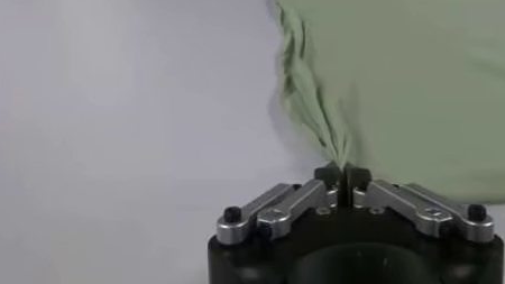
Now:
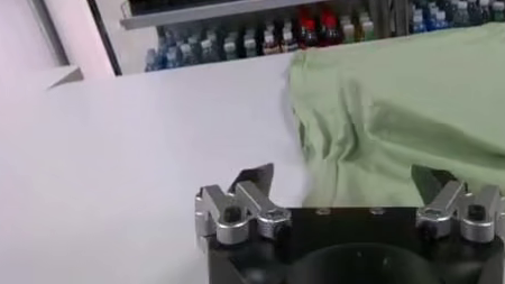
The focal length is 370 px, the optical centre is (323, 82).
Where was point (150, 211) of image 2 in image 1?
[167, 45]
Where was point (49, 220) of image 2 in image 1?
[89, 38]
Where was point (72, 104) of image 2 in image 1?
out of view
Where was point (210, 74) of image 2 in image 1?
out of view
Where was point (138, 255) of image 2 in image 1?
[162, 66]
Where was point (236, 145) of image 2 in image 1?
[230, 19]
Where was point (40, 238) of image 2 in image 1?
[85, 47]
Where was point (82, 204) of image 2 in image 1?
[112, 34]
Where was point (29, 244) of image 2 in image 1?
[77, 48]
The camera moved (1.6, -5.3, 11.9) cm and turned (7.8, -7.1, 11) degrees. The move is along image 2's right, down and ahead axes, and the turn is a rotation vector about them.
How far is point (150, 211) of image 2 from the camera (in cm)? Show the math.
Same point in image 1: (167, 45)
Lens distortion: small
Without the rotation = (167, 45) rotated by (-7.8, 7.1, -11) degrees = (219, 121)
Disparity in y = 121 - 211 = -90 px
Pixels from centre = 121 - 82 = 39 px
Depth = (focal length * move down - pixels from centre * move ahead) / disparity = (370 * (-5.3) - 39 * 11.9) / (-90) = (-1961 - 464.1) / (-90) = -2425.1 / (-90) = 26.9 cm
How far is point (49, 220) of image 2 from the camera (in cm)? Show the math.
Same point in image 1: (89, 38)
Lens distortion: small
Without the rotation = (89, 38) rotated by (-7.8, 7.1, -11) degrees = (149, 128)
Disparity in x = 149 - 49 = 100 px
Pixels from centre = 149 - 323 = -174 px
Depth = (focal length * move right - pixels from centre * move ahead) / disparity = (370 * 1.6 - (-174) * 11.9) / 100 = (592 - (-2070.6)) / 100 = 2662.6 / 100 = 26.6 cm
